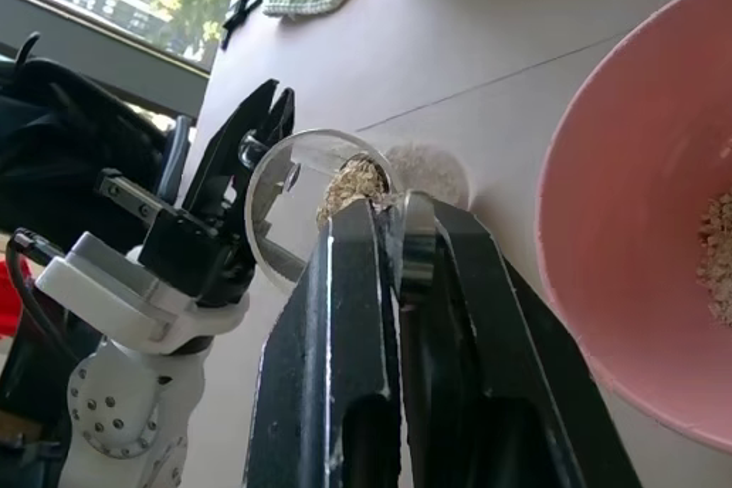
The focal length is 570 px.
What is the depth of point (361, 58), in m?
0.46
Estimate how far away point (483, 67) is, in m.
0.33
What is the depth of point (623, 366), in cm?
15.7
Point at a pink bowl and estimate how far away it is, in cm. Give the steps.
Position in the image: (688, 104)
Edges: (665, 9), (665, 423)
Size in the image = 423 - 9 = 414 px
Real size: about 11.8 cm
Depth = focal length * real size / size in the image = 570 * 11.8 / 414 = 16.2 cm
